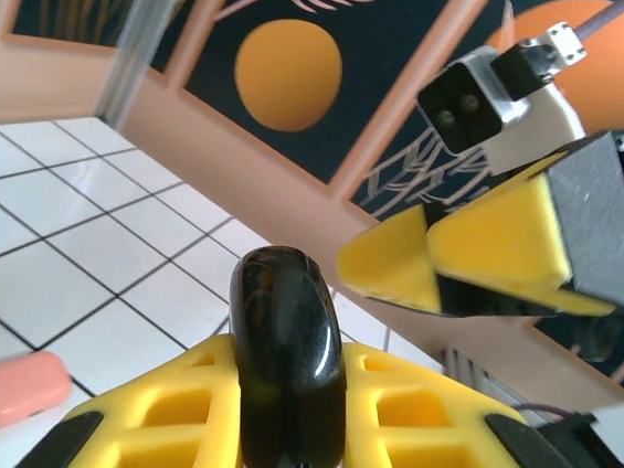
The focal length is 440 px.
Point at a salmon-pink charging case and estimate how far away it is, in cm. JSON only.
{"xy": [18, 387], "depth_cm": 29.9}
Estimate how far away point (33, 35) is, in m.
0.581
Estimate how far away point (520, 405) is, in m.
0.673
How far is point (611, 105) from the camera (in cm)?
58.8
